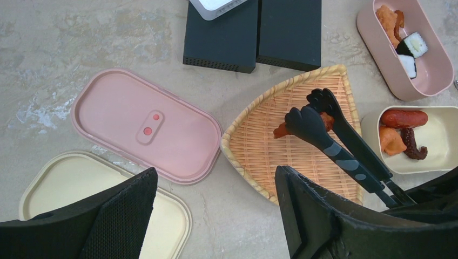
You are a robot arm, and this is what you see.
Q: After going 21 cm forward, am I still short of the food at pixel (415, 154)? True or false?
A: false
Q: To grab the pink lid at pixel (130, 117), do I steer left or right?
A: left
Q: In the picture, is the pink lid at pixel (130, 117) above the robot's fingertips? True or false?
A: true
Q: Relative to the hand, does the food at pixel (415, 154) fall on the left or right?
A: right
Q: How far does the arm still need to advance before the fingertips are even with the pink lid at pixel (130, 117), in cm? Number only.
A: 13.0
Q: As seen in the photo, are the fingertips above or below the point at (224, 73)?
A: below
